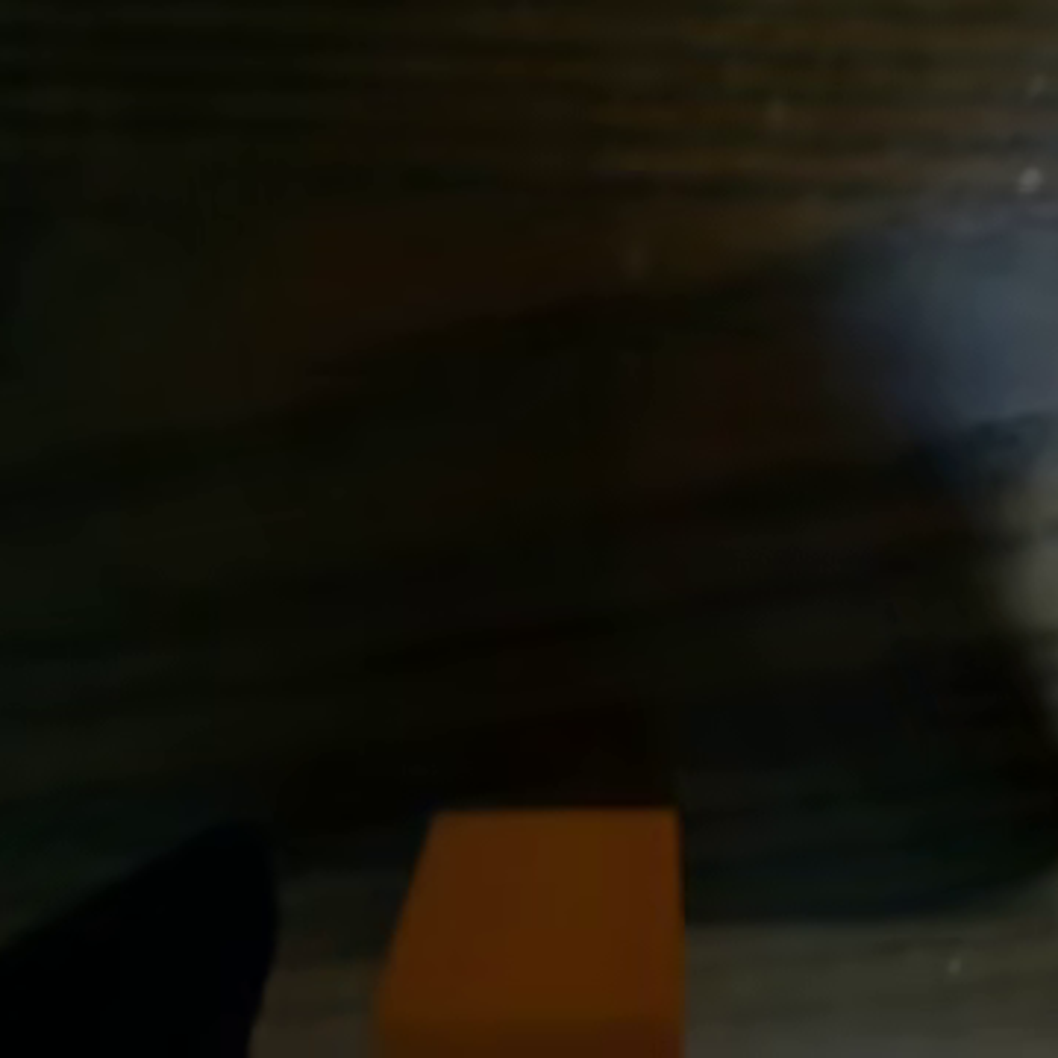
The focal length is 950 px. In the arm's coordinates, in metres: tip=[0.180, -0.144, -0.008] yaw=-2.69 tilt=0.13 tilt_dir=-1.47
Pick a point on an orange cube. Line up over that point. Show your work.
Orange cube: pixel (530, 938)
Where the gripper would land: (668, 868)
Offset right in the image: about -0.013 m
Offset up in the image: about 0.006 m (measured parallel to the ground, though from here the point appears below the landing spot)
Image right, in the arm's axes = (cos(yaw), sin(yaw)) = (cos(-2.69), sin(-2.69)) = (-0.900, -0.436)
Image up, in the arm's axes = (-sin(yaw), cos(yaw)) = (0.436, -0.900)
Move = offset right * image right + offset up * image up = -0.013 * (-0.900, -0.436) + 0.006 * (0.436, -0.900) = (0.014, 0.000) m
Target = tip + move = (0.180, -0.144) + (0.014, 0.000) = (0.194, -0.144) m
Distance to move = sqrt(0.014^2 + 0.000^2) = 0.014 m
Lined up before moving (within 0.02 m)? 0.014 < 0.02, so yes
